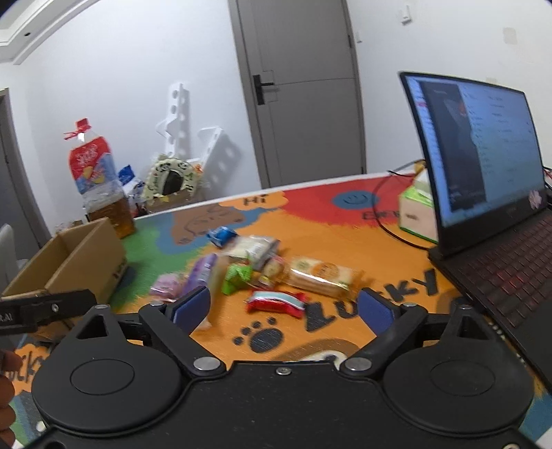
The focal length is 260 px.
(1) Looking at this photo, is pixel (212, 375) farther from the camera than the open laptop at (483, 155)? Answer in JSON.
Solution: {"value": false}
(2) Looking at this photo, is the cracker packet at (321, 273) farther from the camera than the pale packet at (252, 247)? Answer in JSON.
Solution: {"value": false}
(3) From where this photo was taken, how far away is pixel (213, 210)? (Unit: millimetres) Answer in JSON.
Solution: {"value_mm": 554}
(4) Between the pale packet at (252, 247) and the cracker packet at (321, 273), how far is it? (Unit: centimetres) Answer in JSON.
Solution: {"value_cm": 10.7}
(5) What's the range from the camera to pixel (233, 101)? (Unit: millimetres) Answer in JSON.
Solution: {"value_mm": 1689}
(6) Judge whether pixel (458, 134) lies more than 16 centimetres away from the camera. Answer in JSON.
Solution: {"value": true}
